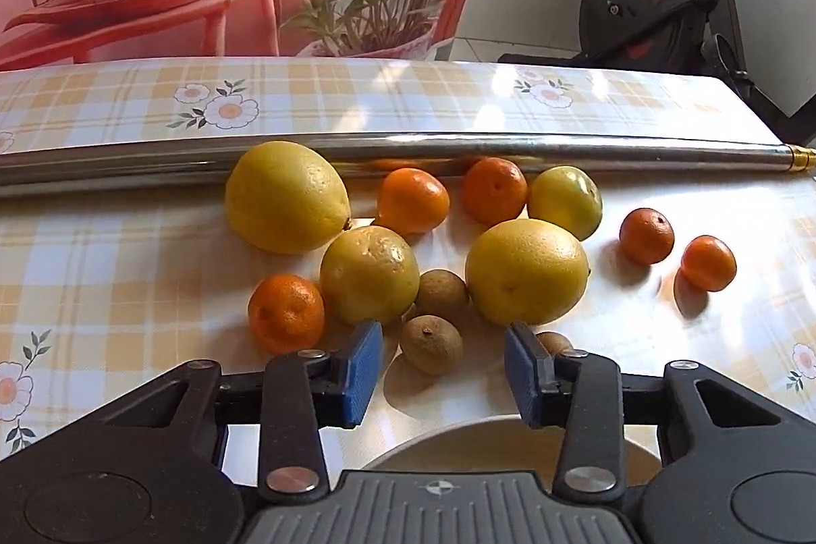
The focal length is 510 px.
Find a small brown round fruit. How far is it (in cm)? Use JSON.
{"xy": [433, 347], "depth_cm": 21.8}
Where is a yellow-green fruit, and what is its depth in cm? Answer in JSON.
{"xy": [564, 198], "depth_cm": 28.2}
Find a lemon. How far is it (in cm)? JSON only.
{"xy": [287, 201], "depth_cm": 22.4}
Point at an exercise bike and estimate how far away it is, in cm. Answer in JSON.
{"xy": [658, 0], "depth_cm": 109.3}
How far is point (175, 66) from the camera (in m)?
0.352
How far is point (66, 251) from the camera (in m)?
0.217
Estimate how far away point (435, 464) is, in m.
0.181
